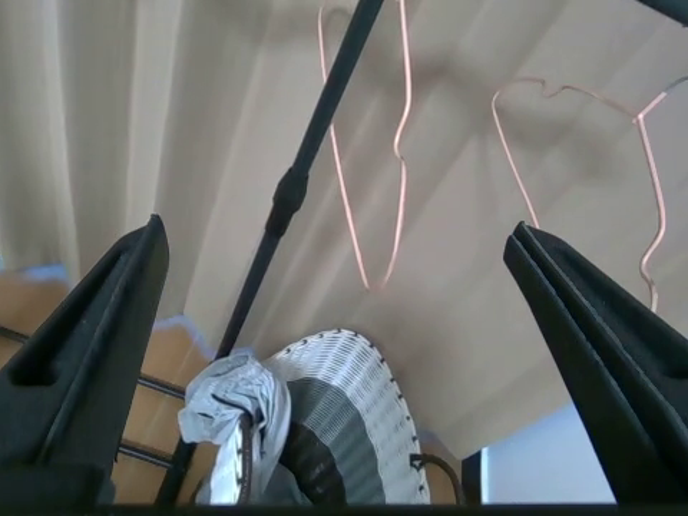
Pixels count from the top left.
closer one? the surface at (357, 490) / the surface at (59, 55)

surface at (59, 55)

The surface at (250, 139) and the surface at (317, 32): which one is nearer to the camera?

surface at (317, 32)

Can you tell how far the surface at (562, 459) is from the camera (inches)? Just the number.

38.6

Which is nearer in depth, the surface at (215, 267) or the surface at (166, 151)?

surface at (166, 151)

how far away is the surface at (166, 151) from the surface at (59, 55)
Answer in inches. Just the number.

9.0

